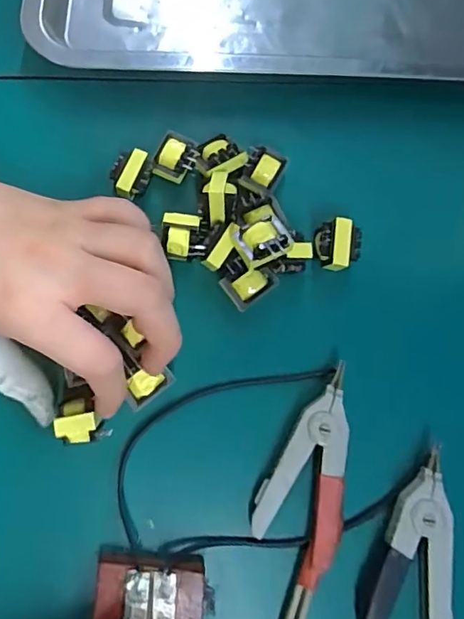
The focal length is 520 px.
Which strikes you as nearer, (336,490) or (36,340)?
(36,340)

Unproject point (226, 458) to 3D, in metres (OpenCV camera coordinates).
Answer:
(-0.006, 0.069, 0.288)

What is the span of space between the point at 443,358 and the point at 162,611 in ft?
0.77

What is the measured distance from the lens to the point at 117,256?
226mm

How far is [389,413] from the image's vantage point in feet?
1.32

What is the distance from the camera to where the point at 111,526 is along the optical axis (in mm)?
275

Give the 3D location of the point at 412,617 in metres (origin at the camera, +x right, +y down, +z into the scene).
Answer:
(0.099, 0.168, 0.372)

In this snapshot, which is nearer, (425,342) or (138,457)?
(138,457)

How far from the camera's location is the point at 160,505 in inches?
11.01

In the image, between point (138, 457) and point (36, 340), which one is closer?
point (36, 340)

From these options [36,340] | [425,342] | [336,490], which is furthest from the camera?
[425,342]

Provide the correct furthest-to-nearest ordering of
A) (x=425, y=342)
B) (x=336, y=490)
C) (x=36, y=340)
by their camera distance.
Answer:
(x=425, y=342)
(x=336, y=490)
(x=36, y=340)

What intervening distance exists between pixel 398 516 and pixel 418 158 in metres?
0.20

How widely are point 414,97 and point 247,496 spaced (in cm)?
23.9

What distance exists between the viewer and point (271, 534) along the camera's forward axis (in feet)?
0.93

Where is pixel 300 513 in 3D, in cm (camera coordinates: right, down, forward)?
(2.9, 8.9, 28.1)

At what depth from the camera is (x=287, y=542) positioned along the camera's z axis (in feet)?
0.93

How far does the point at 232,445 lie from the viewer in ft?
0.95

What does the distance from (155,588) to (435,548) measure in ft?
0.41

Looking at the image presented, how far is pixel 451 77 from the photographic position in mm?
280

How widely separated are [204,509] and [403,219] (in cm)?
22.1

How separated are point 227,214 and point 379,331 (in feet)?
0.58

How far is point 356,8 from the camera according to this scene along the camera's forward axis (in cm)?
30.0
